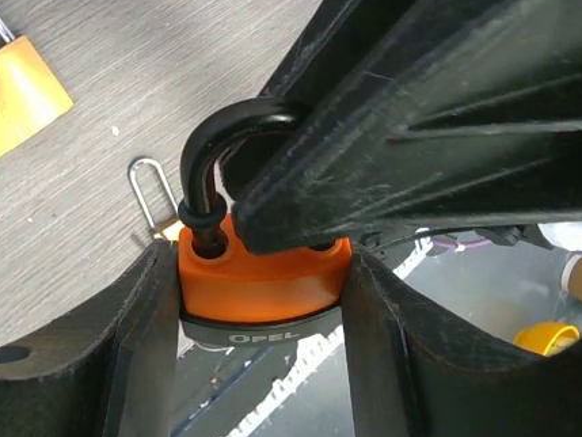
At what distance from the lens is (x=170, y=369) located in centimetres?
12.1

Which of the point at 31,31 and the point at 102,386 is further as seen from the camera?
the point at 31,31

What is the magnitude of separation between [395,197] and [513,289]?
0.730 metres

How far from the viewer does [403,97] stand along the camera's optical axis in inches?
3.36

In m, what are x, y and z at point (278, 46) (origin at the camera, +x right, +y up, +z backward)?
(-0.010, 0.138, -0.420)

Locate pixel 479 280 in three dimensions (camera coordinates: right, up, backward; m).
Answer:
(0.244, -0.079, -0.702)

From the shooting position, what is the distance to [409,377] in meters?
0.076

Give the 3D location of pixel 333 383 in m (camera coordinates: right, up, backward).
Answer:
(0.044, -0.173, -0.576)

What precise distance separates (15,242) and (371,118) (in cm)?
32.0

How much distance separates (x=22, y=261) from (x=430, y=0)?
0.338 meters

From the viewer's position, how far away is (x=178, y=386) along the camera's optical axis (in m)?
0.454

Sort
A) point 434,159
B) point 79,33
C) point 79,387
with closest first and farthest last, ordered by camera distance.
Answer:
point 79,387
point 434,159
point 79,33

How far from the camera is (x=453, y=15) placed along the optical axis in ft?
0.257

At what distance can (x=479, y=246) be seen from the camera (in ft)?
2.233

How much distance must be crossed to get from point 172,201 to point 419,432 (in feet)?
1.136

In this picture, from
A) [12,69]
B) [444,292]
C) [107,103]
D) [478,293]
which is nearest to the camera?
[12,69]

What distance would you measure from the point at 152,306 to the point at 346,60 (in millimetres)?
63

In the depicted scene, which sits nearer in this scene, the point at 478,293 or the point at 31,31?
the point at 31,31

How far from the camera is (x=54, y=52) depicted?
0.321m

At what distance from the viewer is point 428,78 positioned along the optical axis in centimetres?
8.3

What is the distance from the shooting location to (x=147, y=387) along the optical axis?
0.316 ft

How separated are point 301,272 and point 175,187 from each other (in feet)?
0.943

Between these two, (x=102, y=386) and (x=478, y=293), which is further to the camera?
(x=478, y=293)
